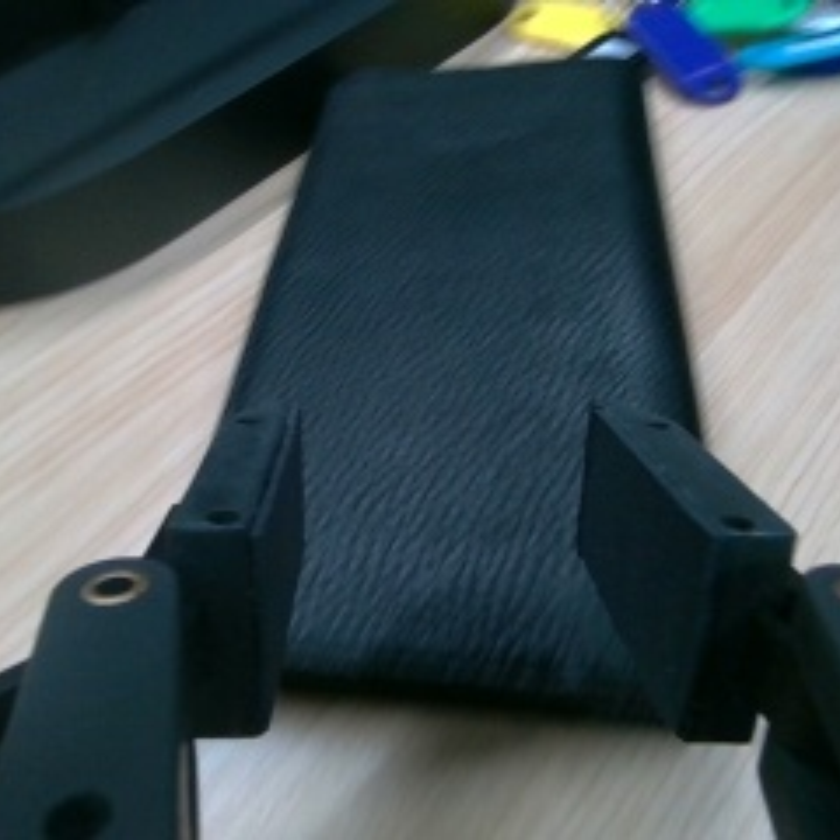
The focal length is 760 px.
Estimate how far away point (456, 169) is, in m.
0.205
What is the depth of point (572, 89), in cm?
22.2
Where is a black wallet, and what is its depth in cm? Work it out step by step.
Pixel: (470, 306)
Endpoints: (245, 352), (691, 394)
Apparent span = sqrt((691 - 245)^2 + (394 - 352)^2) = 448 px
Actual span ≈ 9.7 cm
Distance from the camera = focal length * actual span / apparent span = 760 * 9.7 / 448 = 16.5 cm
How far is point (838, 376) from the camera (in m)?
0.167
